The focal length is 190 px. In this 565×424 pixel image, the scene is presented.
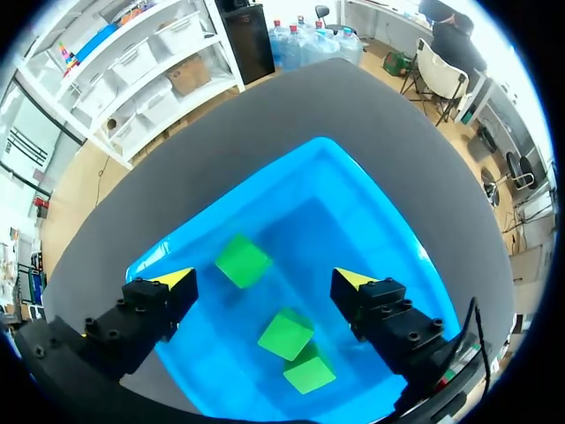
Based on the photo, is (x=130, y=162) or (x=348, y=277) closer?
(x=348, y=277)

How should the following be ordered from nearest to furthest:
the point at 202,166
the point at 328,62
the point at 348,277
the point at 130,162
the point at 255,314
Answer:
the point at 348,277 → the point at 255,314 → the point at 202,166 → the point at 328,62 → the point at 130,162

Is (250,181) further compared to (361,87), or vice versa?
(361,87)

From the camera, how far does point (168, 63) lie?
730 millimetres

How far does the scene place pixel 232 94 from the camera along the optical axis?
127.9 cm

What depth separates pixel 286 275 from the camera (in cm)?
15.1

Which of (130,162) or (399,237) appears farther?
(130,162)

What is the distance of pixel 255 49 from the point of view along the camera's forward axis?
3.321 feet

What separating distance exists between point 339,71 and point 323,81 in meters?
0.052

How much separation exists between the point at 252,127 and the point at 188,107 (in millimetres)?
1221

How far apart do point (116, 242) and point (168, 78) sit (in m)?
1.325

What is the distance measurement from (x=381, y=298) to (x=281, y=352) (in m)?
0.086

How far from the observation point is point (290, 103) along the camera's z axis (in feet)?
0.723

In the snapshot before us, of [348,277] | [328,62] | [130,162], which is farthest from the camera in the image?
[130,162]

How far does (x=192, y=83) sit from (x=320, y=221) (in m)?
1.437

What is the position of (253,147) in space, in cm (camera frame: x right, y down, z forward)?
(-2.0, -6.6, 20.4)

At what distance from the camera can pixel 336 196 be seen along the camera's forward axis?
0.135 meters

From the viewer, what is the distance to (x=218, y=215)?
0.353 ft

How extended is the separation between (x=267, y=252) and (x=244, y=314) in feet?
0.198

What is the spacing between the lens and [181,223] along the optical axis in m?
0.185

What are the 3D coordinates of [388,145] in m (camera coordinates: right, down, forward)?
(0.136, -0.071, 0.178)

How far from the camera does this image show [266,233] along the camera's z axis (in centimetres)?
16.5

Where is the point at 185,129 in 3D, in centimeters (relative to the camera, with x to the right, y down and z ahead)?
(-12.5, -11.2, 23.5)
